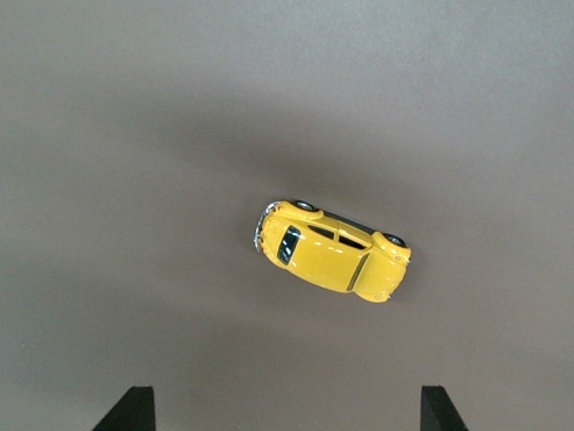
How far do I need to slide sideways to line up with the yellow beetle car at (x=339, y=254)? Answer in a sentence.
The left/right displacement of the yellow beetle car at (x=339, y=254) relative to the tool tip is 2.4cm to the right.
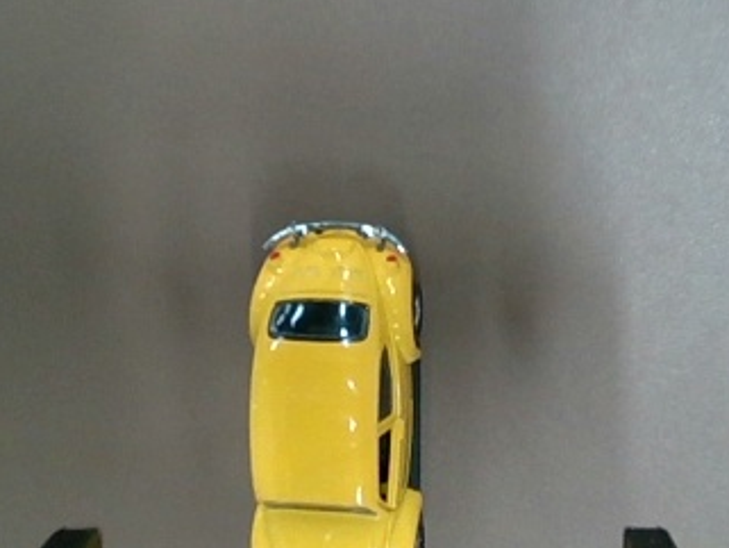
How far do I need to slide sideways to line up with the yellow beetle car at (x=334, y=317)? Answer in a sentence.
The left/right displacement of the yellow beetle car at (x=334, y=317) relative to the tool tip is 1.1cm to the left.
